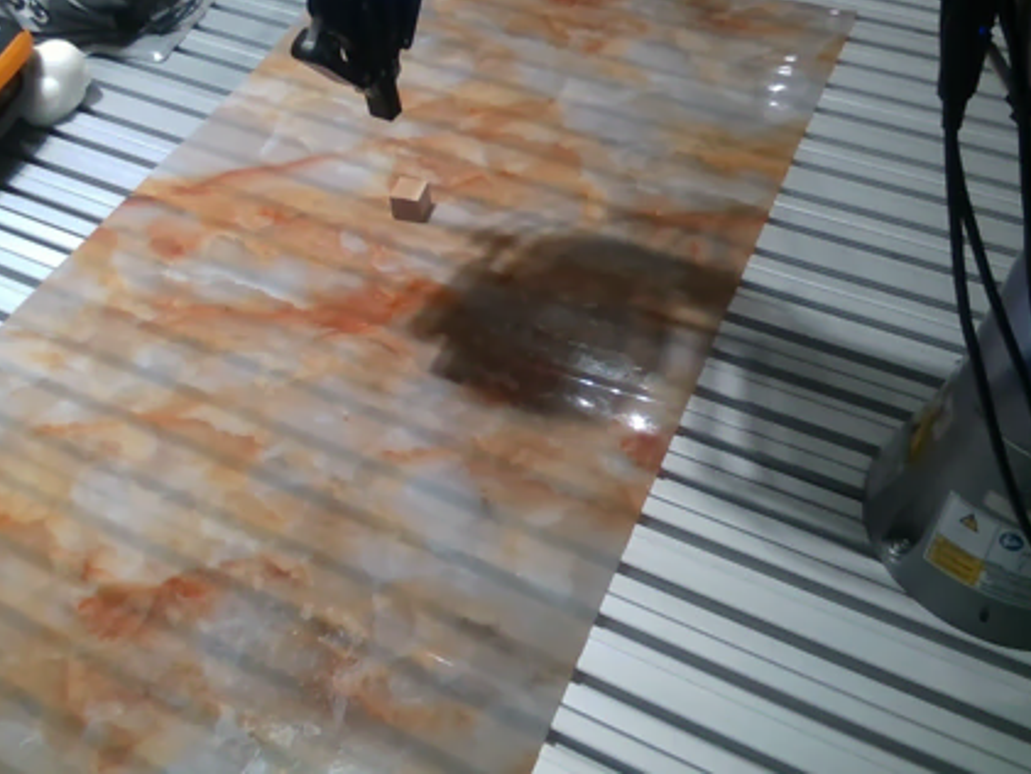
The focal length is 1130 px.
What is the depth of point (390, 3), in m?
0.78
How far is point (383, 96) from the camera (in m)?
0.82
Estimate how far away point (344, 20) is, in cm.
75.2
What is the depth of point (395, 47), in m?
0.81
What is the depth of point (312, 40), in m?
0.74
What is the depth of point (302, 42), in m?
0.74
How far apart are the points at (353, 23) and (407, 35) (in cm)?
6.1
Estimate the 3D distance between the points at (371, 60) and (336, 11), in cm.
5.2
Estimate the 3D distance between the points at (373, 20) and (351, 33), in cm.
1.8
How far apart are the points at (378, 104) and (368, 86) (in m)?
0.02
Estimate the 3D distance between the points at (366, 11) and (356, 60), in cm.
5.6
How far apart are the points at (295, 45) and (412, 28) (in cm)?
10.3
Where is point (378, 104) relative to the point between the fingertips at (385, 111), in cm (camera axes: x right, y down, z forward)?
-0.3, -0.1, -2.2
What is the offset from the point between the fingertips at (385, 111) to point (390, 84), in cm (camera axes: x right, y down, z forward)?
0.6, -1.6, -1.9
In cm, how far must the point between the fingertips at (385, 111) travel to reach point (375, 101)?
2.6
